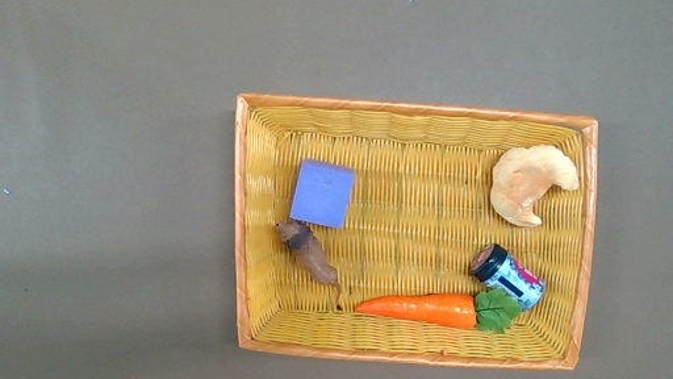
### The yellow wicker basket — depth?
About 24.3 inches.

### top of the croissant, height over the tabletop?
About 2.5 inches.

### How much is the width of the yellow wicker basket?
About 15.6 inches.

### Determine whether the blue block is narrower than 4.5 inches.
Yes.

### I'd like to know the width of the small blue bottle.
About 1.5 inches.

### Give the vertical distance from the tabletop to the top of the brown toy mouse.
About 3.1 inches.

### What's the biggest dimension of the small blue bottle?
About 3.3 inches.

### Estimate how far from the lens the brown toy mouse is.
About 22.3 inches.

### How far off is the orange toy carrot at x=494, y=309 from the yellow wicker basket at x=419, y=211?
About 5.8 inches.

